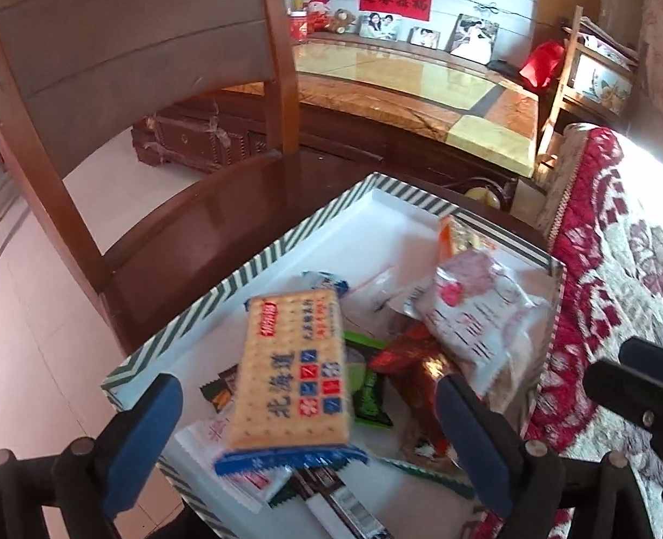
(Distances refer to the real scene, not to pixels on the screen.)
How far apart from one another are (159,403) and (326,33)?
2282mm

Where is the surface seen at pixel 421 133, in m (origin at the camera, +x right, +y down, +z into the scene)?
(0.163, -0.244, 0.545)

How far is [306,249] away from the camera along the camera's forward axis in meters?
0.296

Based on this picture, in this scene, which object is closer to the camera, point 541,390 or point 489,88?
point 541,390

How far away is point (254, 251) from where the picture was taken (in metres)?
0.309

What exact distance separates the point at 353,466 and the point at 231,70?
15.86 inches

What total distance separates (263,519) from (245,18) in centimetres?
46.7

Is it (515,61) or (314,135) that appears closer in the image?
(314,135)

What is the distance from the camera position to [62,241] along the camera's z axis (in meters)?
0.218

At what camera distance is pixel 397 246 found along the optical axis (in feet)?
1.025

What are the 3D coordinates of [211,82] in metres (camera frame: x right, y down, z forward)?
(-0.131, -0.213, 0.315)

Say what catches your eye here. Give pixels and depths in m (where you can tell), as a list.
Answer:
- red wrapper (415,361): 0.167 m
- yellow cracker pack (291,372): 0.157 m
- red-and-cream quilt (637,280)
- marble-topped cabinet (421,85): 0.725 m
- pink-and-white bag (469,312): 0.163 m

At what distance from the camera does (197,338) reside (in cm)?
22.6

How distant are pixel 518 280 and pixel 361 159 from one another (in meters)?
0.484

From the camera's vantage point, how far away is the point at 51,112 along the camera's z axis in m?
0.176

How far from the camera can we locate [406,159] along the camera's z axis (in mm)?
628

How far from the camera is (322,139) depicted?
70.9 centimetres

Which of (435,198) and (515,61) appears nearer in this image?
(435,198)
